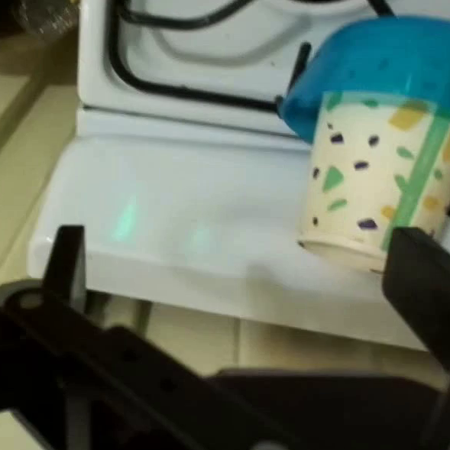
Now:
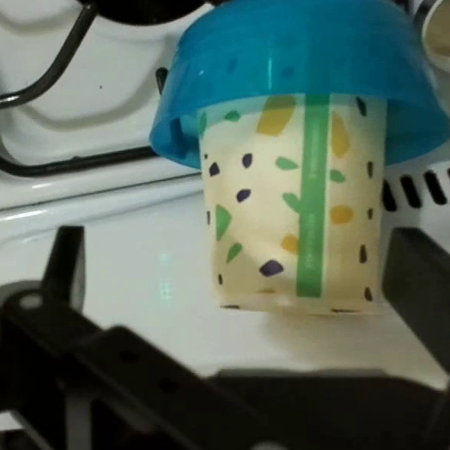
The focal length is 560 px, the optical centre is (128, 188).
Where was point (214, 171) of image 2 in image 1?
[336, 140]
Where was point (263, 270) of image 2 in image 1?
[360, 224]
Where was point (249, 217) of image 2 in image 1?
[361, 183]
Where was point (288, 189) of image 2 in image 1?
[400, 172]
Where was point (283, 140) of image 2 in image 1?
[409, 135]
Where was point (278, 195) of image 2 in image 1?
[391, 174]
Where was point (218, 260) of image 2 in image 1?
[317, 207]
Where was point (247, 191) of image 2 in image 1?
[366, 164]
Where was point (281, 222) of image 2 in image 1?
[386, 194]
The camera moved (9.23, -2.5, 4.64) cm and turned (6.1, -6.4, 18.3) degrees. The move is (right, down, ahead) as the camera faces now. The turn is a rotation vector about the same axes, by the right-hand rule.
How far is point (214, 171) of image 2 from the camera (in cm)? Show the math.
In image 1: (336, 140)
Lens distortion: small
Corrected for the turn = (336, 140) rotated by (-6.1, 6.4, -18.3) degrees = (389, 123)
Disparity in x = 389 − 214 = 175 px
Pixels from centre = 389 − 128 = 261 px
Depth = (focal length × move right − pixels from centre × move ahead) / disparity = (560 × 9.23 − 261 × 4.64) / 175 = (5168.8 − 1211.04) / 175 = 3957.76 / 175 = 22.6 cm
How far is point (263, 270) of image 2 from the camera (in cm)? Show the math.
In image 1: (360, 224)
Lens distortion: small
Corrected for the turn = (360, 224) rotated by (-6.1, 6.4, -18.3) degrees = (447, 197)
Disparity in x = 447 − 263 = 184 px
Pixels from centre = 447 − 128 = 319 px
Depth = (focal length × move right − pixels from centre × move ahead) / disparity = (560 × 9.23 − 319 × 4.64) / 184 = (5168.8 − 1480.16) / 184 = 3688.64 / 184 = 20.0 cm
